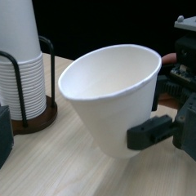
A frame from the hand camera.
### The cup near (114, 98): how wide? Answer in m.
Approx. 0.080 m.

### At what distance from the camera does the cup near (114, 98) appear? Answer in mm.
Approx. 124 mm.

